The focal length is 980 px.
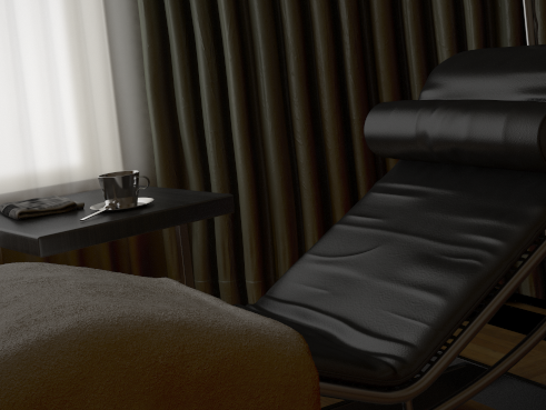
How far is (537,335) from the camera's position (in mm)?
1771

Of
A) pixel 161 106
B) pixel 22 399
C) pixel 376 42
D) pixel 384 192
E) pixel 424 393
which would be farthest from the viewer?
pixel 161 106

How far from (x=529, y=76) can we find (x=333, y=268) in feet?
1.85

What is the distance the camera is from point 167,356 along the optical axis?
1.40 metres

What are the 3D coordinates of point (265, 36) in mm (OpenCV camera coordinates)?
(-24, -529, 3042)

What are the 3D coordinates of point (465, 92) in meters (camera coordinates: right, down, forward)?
(0.42, -0.25, 2.15)

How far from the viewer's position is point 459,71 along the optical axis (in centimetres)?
220

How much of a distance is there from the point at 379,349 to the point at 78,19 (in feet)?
6.04

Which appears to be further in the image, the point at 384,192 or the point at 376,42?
the point at 376,42

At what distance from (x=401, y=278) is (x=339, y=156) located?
1.25 metres

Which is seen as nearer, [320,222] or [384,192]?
[384,192]

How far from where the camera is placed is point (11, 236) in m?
2.16

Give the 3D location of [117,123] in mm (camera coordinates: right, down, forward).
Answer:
(-517, -270, 3251)

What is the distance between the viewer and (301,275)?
2.10 meters

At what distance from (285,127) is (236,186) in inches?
10.6

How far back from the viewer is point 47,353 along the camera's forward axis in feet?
4.39

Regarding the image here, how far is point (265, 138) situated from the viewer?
3120mm

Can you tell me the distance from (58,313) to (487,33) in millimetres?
1922

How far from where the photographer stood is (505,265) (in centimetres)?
174

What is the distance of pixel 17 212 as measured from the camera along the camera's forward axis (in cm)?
229

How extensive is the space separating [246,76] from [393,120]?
3.50 ft

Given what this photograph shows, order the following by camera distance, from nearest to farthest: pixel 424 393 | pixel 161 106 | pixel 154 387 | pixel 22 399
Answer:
pixel 22 399, pixel 154 387, pixel 424 393, pixel 161 106

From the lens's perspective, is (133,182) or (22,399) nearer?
(22,399)
